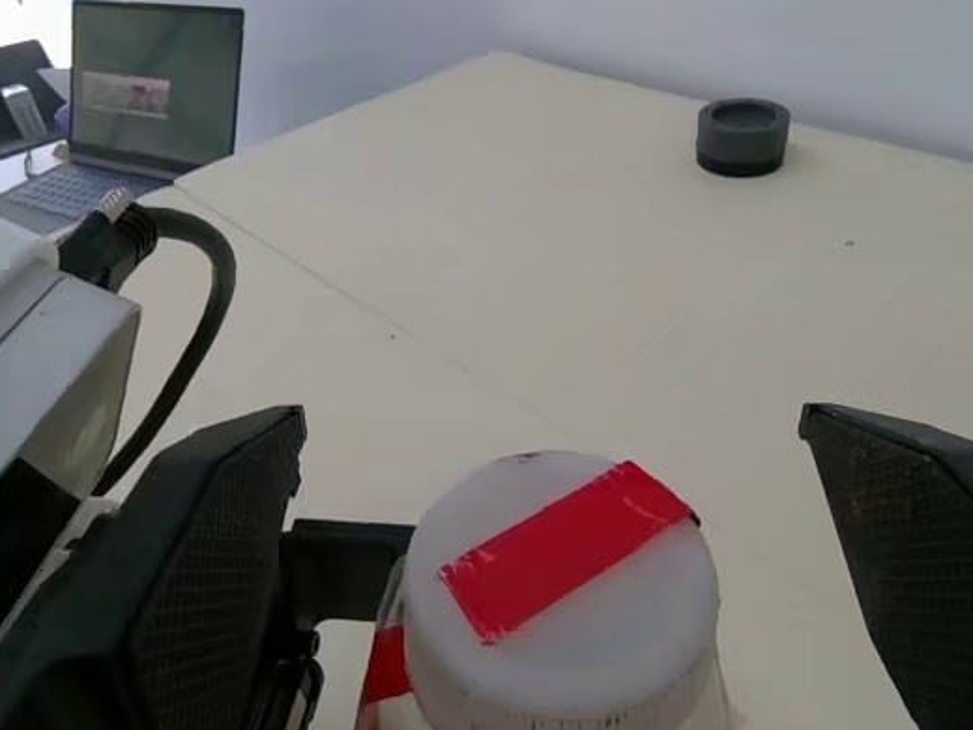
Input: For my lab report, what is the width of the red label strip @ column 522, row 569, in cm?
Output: 1.0 cm
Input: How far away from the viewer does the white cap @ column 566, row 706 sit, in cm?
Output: 7.4 cm
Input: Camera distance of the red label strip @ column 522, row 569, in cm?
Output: 8.6 cm
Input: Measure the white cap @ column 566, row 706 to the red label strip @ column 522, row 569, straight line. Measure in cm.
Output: 1.6 cm
